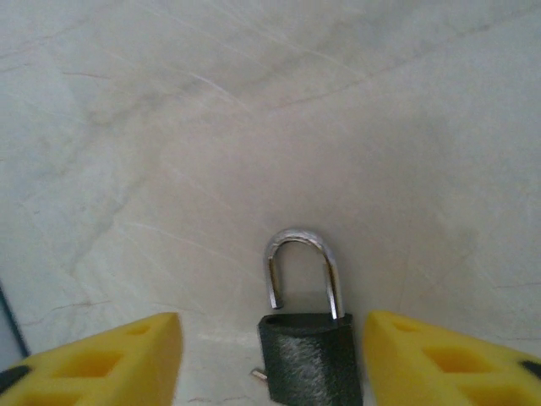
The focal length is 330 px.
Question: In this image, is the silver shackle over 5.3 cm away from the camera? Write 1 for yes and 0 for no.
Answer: 1

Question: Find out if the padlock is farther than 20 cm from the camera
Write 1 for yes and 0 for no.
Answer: 0

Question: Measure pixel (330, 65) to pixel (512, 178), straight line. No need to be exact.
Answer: Approx. 6 cm

